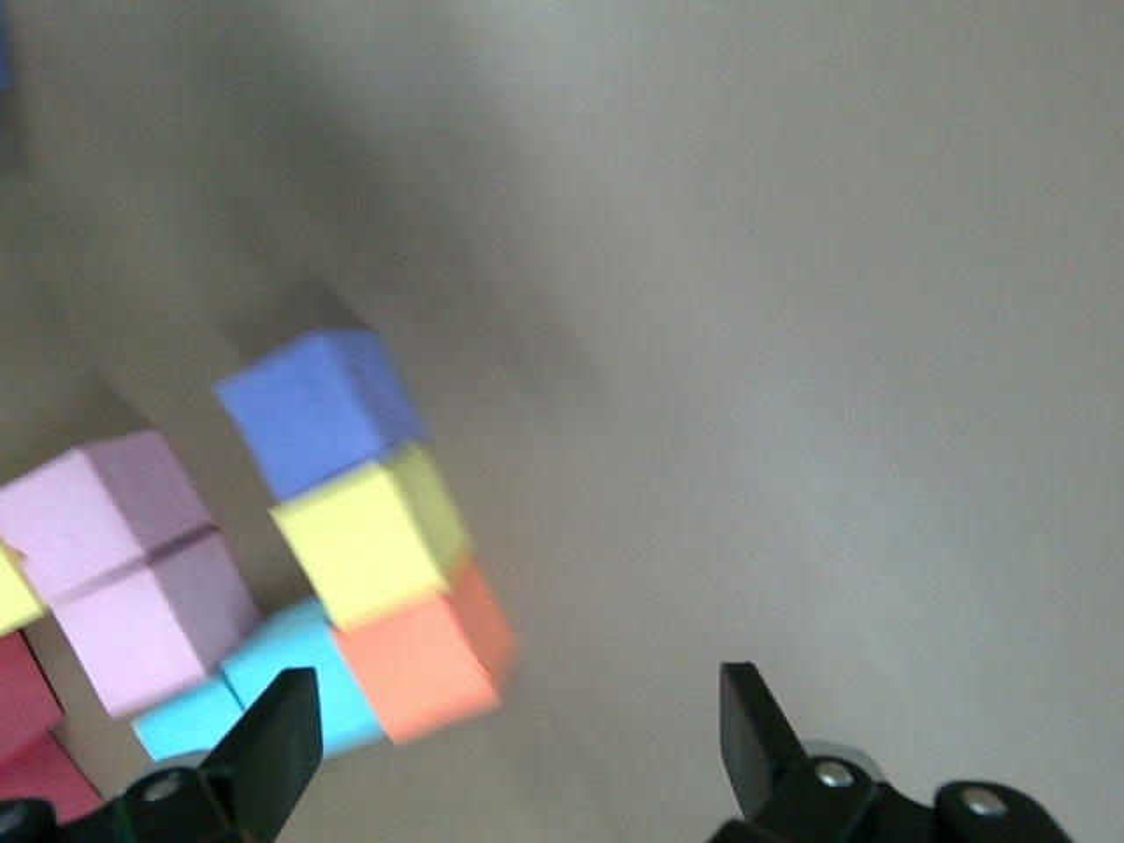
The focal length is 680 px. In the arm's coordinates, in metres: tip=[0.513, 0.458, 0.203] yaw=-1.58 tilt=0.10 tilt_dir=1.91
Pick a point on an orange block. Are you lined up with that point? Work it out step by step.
Orange block: at (431, 666)
Spot straight below the gripper: (578, 479)
Error right in the picture ≈ -0.065 m
Error up in the picture ≈ -0.077 m
Picture right, in the arm's axes = (cos(yaw), sin(yaw)) = (cos(-1.58), sin(-1.58)) = (-0.009, -1.000)
Picture up, in the arm's axes = (-sin(yaw), cos(yaw)) = (1.000, -0.009)
Move = error right * picture right + error up * picture up = -0.065 * (-0.009, -1.000) + (-0.077) * (1.000, -0.009) = (-0.076, 0.066) m
Target = tip + move = (0.513, 0.458) + (-0.076, 0.066) = (0.437, 0.524) m
Distance to move = sqrt((-0.076)^2 + 0.066^2) = 0.101 m
Lined up (within 0.02 m)? 0.101 >= 0.02, so no
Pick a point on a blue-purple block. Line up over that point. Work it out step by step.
Blue-purple block: at (322, 408)
Spot straight below the gripper: (578, 479)
Error right in the picture ≈ -0.110 m
Error up in the picture ≈ 0.045 m
Picture right, in the arm's axes = (cos(yaw), sin(yaw)) = (cos(-1.58), sin(-1.58)) = (-0.009, -1.000)
Picture up, in the arm's axes = (-sin(yaw), cos(yaw)) = (1.000, -0.009)
Move = error right * picture right + error up * picture up = -0.110 * (-0.009, -1.000) + 0.045 * (1.000, -0.009) = (0.046, 0.110) m
Target = tip + move = (0.513, 0.458) + (0.046, 0.110) = (0.559, 0.568) m
Distance to move = sqrt(0.046^2 + 0.110^2) = 0.119 m
Lined up before the move (within 0.02 m)? 0.119 >= 0.02, so no
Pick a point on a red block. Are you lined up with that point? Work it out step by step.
Red block: at (28, 706)
Spot straight below the gripper: (578, 479)
Error right in the picture ≈ -0.313 m
Error up in the picture ≈ -0.131 m
Picture right, in the arm's axes = (cos(yaw), sin(yaw)) = (cos(-1.58), sin(-1.58)) = (-0.009, -1.000)
Picture up, in the arm's axes = (-sin(yaw), cos(yaw)) = (1.000, -0.009)
Move = error right * picture right + error up * picture up = -0.313 * (-0.009, -1.000) + (-0.131) * (1.000, -0.009) = (-0.128, 0.314) m
Target = tip + move = (0.513, 0.458) + (-0.128, 0.314) = (0.385, 0.772) m
Distance to move = sqrt((-0.128)^2 + 0.314^2) = 0.339 m
Lined up (within 0.02 m)? 0.339 >= 0.02, so no
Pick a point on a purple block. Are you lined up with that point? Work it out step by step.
Purple block: at (111, 501)
Spot straight below the gripper: (578, 479)
Error right in the picture ≈ -0.221 m
Error up in the picture ≈ 0.000 m
Picture right, in the arm's axes = (cos(yaw), sin(yaw)) = (cos(-1.58), sin(-1.58)) = (-0.009, -1.000)
Picture up, in the arm's axes = (-sin(yaw), cos(yaw)) = (1.000, -0.009)
Move = error right * picture right + error up * picture up = -0.221 * (-0.009, -1.000) + 0.000 * (1.000, -0.009) = (0.002, 0.221) m
Target = tip + move = (0.513, 0.458) + (0.002, 0.221) = (0.515, 0.679) m
Distance to move = sqrt(0.002^2 + 0.221^2) = 0.221 m
Lined up (within 0.02 m)? 0.221 >= 0.02, so no
